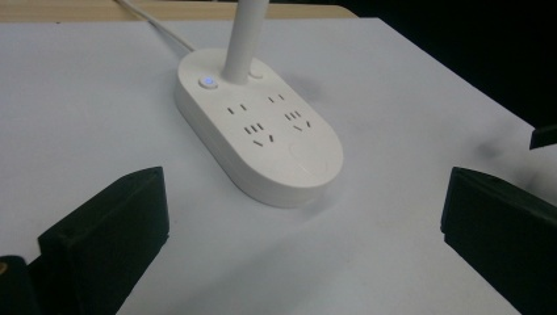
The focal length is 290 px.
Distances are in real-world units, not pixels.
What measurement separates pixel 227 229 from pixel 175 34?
0.762 feet

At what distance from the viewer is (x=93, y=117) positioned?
0.221 m

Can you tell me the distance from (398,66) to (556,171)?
27.7 centimetres

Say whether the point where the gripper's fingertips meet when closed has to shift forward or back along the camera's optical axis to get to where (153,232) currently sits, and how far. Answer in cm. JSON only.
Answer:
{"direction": "back", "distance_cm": 3.5}

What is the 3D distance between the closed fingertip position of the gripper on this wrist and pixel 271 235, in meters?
0.106

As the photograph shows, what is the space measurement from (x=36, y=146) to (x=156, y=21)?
203 mm

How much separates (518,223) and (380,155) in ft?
0.816

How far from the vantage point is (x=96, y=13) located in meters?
0.347

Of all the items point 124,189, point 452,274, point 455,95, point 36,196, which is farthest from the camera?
point 455,95

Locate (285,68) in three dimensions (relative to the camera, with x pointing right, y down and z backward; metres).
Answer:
(0.011, -0.112, -0.360)

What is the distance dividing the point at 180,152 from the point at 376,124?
23.3 cm

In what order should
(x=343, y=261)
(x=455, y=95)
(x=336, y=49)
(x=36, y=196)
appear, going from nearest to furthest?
(x=36, y=196) < (x=343, y=261) < (x=336, y=49) < (x=455, y=95)

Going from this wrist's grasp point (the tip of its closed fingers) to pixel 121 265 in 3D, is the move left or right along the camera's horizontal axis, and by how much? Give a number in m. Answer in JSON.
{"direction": "left", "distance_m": 0.047}

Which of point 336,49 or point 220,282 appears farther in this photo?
point 336,49

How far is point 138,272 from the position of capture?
0.236ft

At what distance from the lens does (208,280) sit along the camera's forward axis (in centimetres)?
17.1

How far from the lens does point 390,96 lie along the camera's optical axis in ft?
1.327

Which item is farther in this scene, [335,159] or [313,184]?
[335,159]

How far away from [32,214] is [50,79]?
0.127m

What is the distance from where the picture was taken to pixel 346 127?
0.319m

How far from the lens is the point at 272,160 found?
21.0 cm

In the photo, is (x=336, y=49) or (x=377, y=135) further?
(x=336, y=49)

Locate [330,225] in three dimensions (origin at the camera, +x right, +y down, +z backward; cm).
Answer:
(4.2, 5.4, -22.6)

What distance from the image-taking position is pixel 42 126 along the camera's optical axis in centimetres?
20.2

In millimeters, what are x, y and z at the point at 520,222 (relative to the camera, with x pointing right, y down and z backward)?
(56, 15, -65)

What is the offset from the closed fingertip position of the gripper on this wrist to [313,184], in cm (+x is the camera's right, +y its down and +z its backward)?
(1.6, 1.3, -9.6)

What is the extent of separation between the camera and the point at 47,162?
0.613ft
